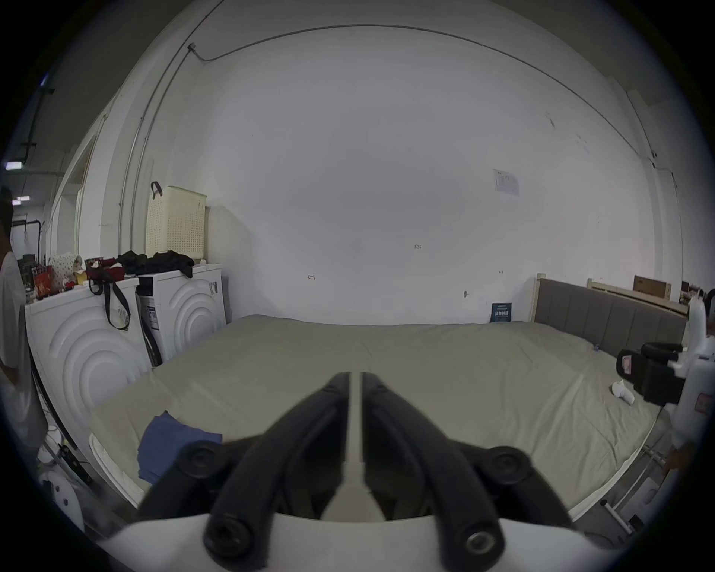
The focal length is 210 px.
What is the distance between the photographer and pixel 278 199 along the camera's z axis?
121.5 centimetres

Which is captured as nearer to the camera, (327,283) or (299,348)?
(299,348)

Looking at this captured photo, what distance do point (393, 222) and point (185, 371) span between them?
126.1 centimetres

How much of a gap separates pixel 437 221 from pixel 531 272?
2.718 ft

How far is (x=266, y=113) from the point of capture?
1114 mm

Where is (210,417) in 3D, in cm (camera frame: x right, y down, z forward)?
(-38.3, 34.0, 39.0)

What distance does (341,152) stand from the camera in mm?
1153

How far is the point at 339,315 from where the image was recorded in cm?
130.0

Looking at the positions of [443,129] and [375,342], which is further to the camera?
[443,129]

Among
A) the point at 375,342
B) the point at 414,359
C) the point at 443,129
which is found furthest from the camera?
the point at 443,129

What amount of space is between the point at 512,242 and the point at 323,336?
4.448ft

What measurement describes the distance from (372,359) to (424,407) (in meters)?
0.322

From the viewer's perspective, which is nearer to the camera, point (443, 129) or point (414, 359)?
point (414, 359)

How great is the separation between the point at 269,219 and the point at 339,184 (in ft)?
1.636

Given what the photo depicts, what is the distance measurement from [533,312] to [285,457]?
5.627 feet

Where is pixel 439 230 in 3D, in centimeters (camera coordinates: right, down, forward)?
(49.8, -34.3, 120.0)

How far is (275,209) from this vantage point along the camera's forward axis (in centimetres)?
122.6

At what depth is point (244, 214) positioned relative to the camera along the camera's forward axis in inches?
48.73

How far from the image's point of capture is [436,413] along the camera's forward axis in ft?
1.550

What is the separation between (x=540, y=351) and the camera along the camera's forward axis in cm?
71.4

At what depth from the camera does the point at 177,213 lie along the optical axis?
907 mm

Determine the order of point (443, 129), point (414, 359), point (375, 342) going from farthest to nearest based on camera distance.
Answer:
point (443, 129)
point (375, 342)
point (414, 359)

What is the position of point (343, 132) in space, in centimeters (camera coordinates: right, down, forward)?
(-9.0, -100.2, 112.8)
